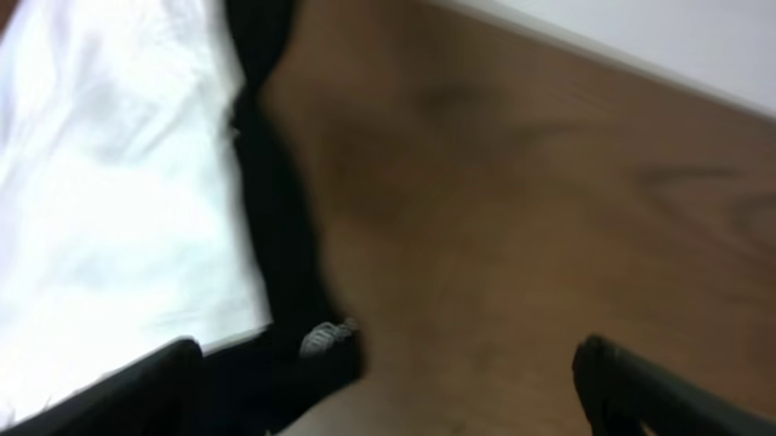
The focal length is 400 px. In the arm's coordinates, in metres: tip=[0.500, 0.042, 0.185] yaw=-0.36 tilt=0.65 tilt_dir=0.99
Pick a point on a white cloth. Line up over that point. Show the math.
White cloth: pixel (109, 182)
Going straight down, the gripper lands at: (345, 312)
Gap right in the image ≈ -0.152 m
Gap up in the image ≈ 0.082 m
Image right, in the arm's axes = (cos(yaw), sin(yaw)) = (cos(-0.36), sin(-0.36)) = (0.936, -0.352)
Image up, in the arm's axes = (-sin(yaw), cos(yaw)) = (0.352, 0.936)
Move = gap right · image right + gap up · image up = -0.152 · (0.936, -0.352) + 0.082 · (0.352, 0.936) = (-0.113, 0.130) m
Goal = tip + move = (0.500, 0.042) + (-0.113, 0.130) = (0.387, 0.172) m
Distance to move = √((-0.113)² + 0.130²) = 0.172 m
Lined up to begin with (within 0.02 m)? 0.172 ≥ 0.02, so no
